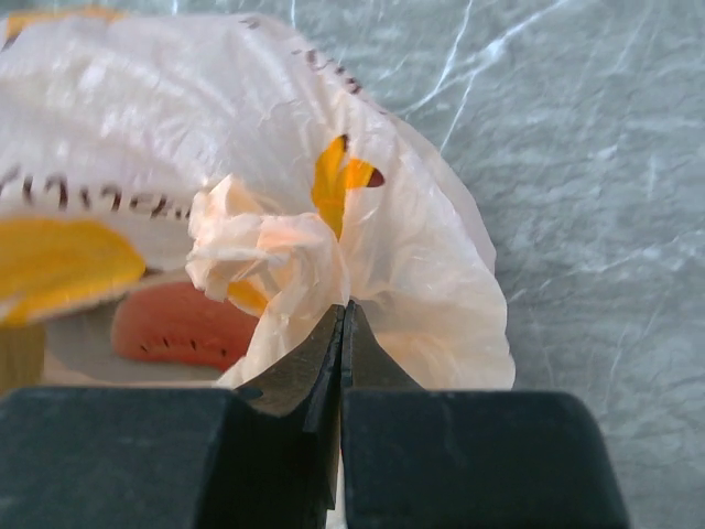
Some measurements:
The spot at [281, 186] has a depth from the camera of 6.3in.
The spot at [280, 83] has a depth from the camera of 6.5in.
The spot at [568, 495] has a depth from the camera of 1.1in.
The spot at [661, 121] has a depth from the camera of 10.2in.
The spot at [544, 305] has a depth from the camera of 9.6in.
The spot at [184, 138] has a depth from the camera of 6.3in.
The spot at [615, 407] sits 8.9in from the camera.
